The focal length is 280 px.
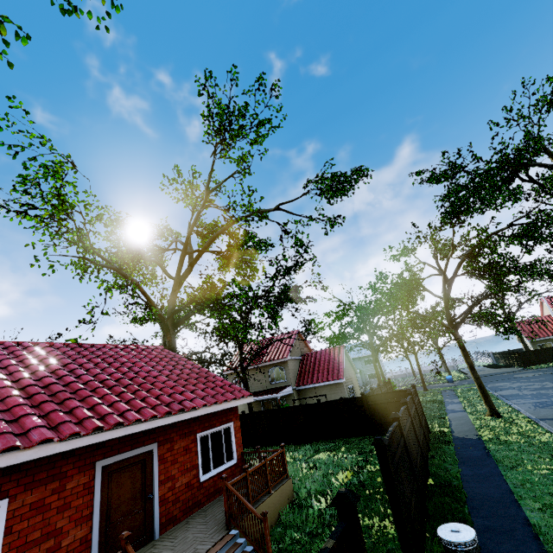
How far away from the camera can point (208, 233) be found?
93.6 feet

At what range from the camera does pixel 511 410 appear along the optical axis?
17.4 meters

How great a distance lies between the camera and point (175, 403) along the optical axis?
882cm

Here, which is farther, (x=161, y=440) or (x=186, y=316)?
(x=186, y=316)

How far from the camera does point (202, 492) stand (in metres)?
8.98

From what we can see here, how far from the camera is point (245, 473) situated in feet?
27.0

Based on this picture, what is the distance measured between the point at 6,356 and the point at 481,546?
13.4 meters

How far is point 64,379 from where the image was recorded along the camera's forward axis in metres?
8.14

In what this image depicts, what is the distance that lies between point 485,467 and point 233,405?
9.40 metres

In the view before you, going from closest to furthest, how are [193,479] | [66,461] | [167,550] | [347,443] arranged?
[66,461], [167,550], [193,479], [347,443]

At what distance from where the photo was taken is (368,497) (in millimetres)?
9031

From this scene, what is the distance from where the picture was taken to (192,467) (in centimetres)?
894

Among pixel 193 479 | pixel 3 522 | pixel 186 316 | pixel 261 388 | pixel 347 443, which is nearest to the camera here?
pixel 3 522

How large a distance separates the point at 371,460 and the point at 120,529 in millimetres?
10143

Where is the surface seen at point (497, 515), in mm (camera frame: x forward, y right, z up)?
(7109, 5676, -6143)

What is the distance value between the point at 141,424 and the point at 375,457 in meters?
11.0

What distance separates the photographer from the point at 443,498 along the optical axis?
8.30m

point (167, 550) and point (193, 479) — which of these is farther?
point (193, 479)

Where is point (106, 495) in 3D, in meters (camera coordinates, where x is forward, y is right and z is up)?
(6.70, -4.12, -5.31)

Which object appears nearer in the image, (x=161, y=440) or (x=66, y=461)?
(x=66, y=461)

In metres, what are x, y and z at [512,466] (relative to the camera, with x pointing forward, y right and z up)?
(9.70, 8.29, -6.65)

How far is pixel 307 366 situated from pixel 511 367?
37587mm

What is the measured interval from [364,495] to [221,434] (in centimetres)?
534
